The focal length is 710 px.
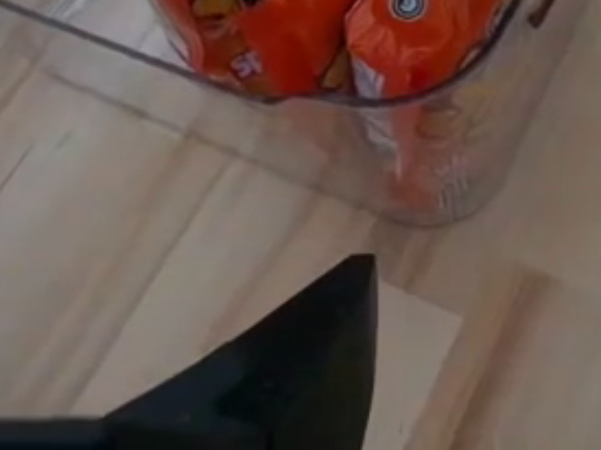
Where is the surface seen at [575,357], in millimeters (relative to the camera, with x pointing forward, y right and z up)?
(227, 91, -44)

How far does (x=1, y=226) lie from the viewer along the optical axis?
0.316 m

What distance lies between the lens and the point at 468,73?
0.547ft

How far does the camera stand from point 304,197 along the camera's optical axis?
279 mm

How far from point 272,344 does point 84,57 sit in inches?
11.44

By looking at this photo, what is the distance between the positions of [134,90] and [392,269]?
0.144m

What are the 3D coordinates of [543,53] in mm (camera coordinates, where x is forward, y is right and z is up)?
(270, 97, 69)

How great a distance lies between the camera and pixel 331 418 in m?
0.079

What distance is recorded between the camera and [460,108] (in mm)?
180

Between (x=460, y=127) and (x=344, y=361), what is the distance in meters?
0.123

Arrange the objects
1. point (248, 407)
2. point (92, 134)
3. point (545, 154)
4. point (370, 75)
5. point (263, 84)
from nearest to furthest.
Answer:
point (248, 407) → point (370, 75) → point (263, 84) → point (545, 154) → point (92, 134)

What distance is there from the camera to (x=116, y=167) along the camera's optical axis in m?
0.310

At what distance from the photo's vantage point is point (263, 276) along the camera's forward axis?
0.272m

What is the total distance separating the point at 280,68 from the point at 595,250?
0.434 feet

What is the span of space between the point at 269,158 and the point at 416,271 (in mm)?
78

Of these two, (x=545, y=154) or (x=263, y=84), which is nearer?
(x=263, y=84)

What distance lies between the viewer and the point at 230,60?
0.201 meters

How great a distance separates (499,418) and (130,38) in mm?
231

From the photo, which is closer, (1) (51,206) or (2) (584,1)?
(2) (584,1)

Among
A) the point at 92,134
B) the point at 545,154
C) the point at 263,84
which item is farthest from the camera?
the point at 92,134

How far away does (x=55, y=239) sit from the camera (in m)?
0.305

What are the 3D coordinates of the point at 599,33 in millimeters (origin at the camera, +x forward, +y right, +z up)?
(265, 120, 77)

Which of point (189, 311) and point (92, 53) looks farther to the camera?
point (92, 53)
